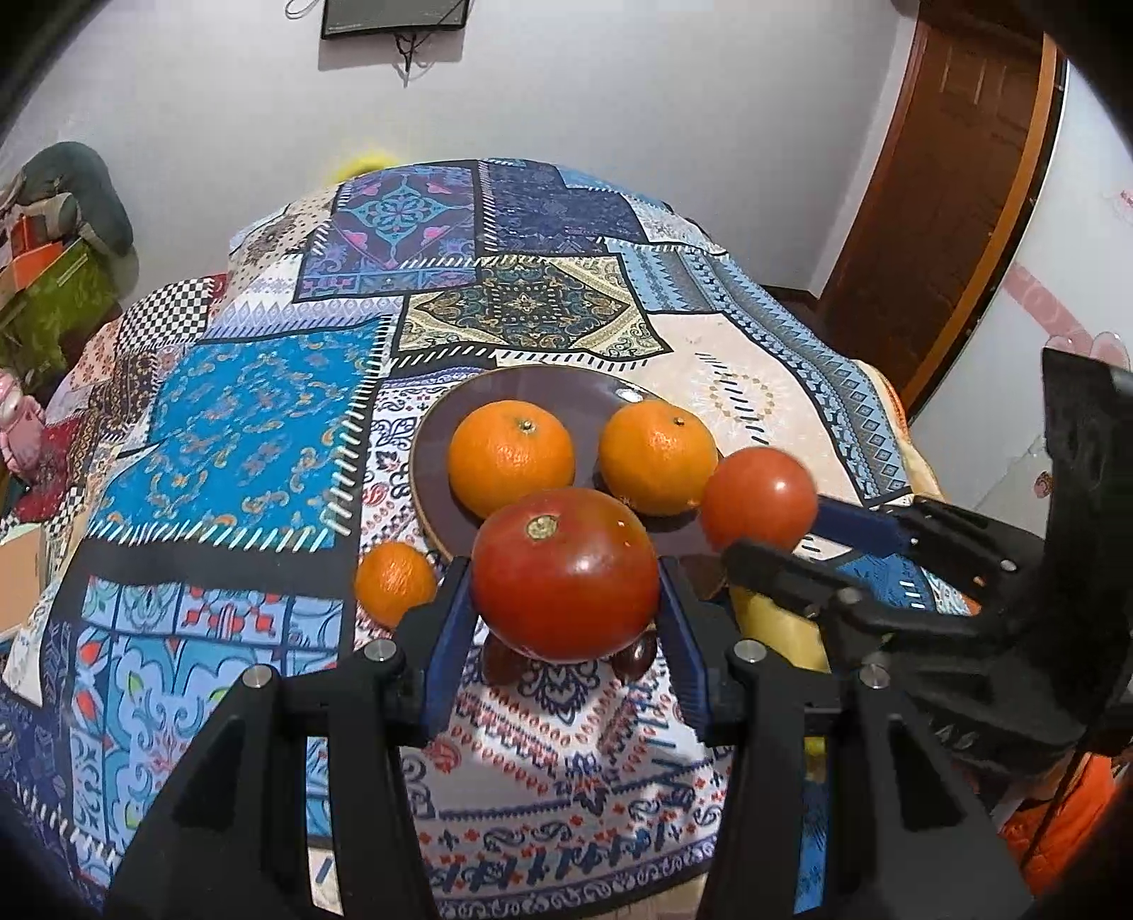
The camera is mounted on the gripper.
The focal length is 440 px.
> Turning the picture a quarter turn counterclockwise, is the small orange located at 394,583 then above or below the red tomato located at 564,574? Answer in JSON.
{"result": "below"}
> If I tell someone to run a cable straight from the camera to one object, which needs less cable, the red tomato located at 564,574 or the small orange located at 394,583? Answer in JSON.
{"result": "the red tomato"}
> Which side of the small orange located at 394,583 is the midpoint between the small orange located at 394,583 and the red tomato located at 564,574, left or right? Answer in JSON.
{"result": "right"}
